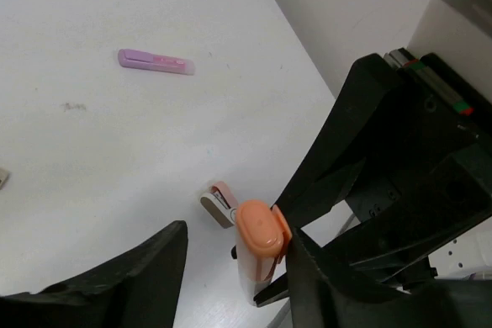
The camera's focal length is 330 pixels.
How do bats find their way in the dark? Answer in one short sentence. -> Many bats use echolocation, listening for the echoes of their calls.
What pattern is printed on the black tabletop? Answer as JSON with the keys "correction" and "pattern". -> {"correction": "The tabletop is white, not black", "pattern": "none, it is plain apart from a few marks"}
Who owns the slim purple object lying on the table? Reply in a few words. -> Can't tell from the photo.
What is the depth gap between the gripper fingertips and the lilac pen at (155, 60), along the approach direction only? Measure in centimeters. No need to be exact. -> 37 cm.
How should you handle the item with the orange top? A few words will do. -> Grip its sides gently, without squeezing hard.
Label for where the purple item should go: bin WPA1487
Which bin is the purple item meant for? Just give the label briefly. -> Bin WPA1487
